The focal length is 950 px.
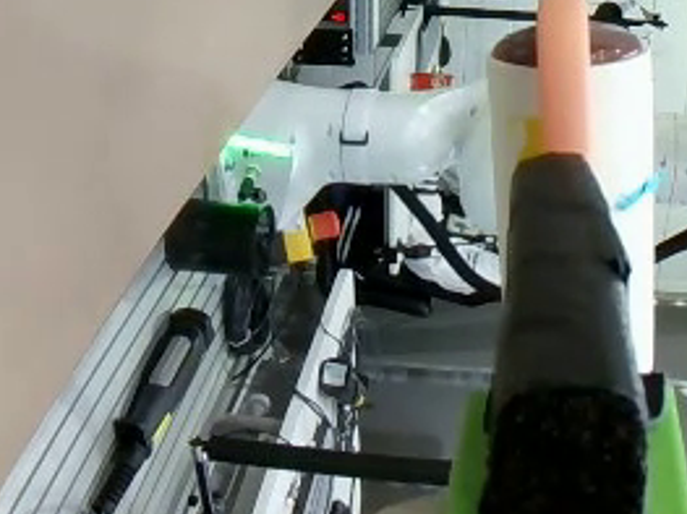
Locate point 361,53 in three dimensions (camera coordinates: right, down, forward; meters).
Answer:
(0.038, -0.476, 2.186)

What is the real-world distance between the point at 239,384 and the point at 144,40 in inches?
29.10

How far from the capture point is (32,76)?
16.12 inches

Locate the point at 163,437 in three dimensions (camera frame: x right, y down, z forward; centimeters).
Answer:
(-18.8, 18.7, 95.9)

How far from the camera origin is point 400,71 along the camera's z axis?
2357mm

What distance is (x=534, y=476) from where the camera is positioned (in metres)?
0.12

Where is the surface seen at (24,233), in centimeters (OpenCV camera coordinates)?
(-14.7, -0.8, 42.0)

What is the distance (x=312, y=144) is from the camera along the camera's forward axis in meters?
1.09

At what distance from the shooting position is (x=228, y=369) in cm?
118.1

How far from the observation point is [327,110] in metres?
1.08

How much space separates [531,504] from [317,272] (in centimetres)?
131.2

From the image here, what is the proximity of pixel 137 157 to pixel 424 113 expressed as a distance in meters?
0.59

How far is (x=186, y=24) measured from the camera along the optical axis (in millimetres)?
592

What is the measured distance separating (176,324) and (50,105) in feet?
1.98

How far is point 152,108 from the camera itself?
55.7cm

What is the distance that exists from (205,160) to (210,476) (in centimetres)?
54.7

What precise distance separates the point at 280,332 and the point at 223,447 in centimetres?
37.9

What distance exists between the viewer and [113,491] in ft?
2.78
